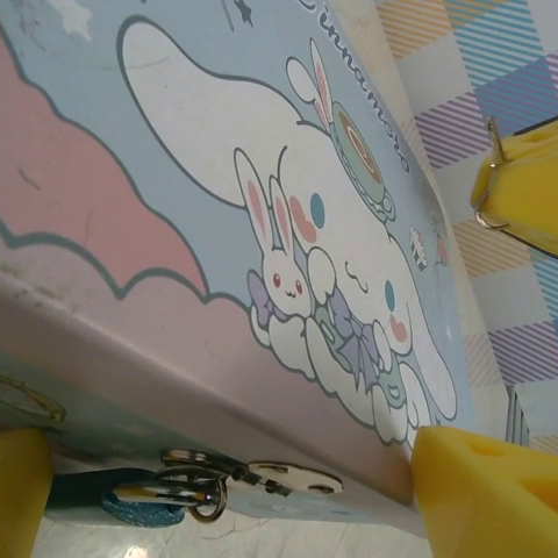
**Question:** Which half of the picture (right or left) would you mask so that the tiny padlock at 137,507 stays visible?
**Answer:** right

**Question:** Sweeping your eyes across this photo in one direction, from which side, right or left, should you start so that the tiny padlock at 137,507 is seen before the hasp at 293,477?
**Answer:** left

